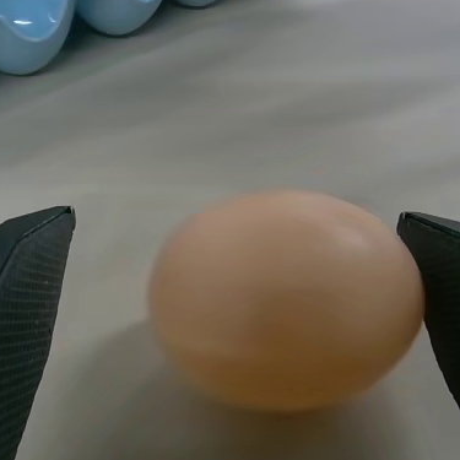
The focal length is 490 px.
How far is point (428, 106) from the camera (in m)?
0.155
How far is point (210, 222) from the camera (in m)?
0.085
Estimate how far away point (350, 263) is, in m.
0.075
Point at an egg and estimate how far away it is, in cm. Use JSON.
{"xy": [285, 295], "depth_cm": 7.2}
